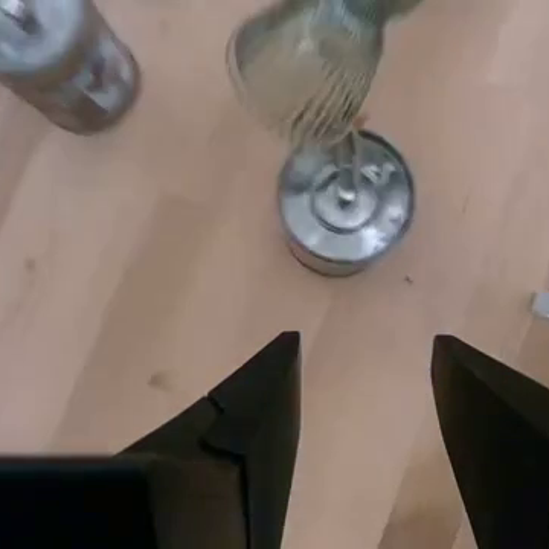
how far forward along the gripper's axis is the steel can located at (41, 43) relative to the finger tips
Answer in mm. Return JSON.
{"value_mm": 199}
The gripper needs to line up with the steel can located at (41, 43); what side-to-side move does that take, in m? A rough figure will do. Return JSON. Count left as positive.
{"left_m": 0.17}
